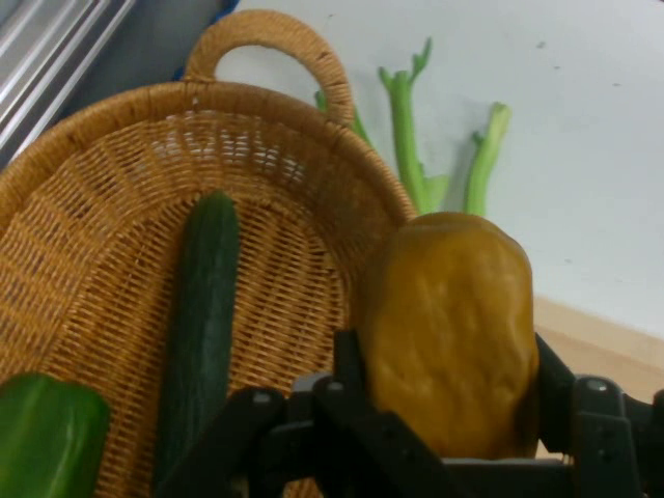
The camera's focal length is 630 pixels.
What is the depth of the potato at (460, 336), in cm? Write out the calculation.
Actual span ≈ 4.2 cm
Edge pixels: (360, 344), (533, 331)
Span in pixels = √((533 - 360)² + (344 - 331)²) = 173 px
Distance = focal length × actual span / span in pixels = 630 × 4.2 / 173 = 15.3 cm
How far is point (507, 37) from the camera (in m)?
0.515
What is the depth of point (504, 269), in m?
0.152
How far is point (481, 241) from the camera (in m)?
0.156
